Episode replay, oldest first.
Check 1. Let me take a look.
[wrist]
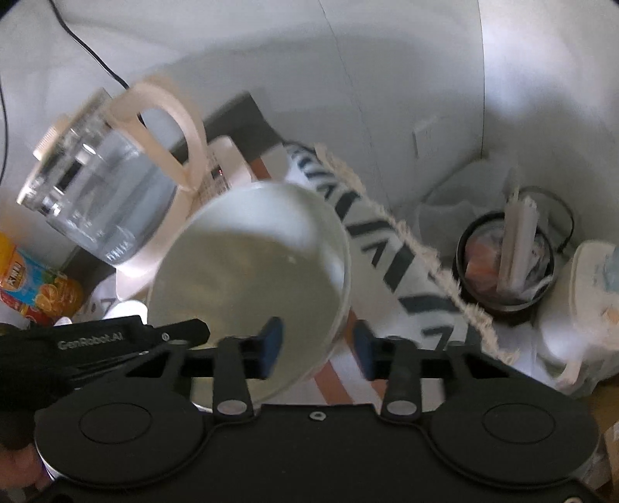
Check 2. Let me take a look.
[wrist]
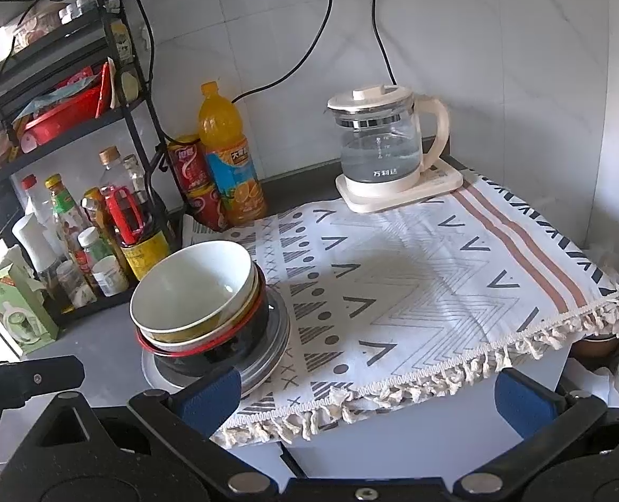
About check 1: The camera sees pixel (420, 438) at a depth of 4.6 cm.
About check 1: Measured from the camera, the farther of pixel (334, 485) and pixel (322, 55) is pixel (322, 55).
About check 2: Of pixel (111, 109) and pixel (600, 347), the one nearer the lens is pixel (111, 109).
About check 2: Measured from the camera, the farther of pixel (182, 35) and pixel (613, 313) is pixel (182, 35).
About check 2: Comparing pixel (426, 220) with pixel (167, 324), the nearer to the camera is pixel (167, 324).
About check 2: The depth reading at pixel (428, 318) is 46.4 cm.
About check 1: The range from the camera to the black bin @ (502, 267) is 48.3 cm.
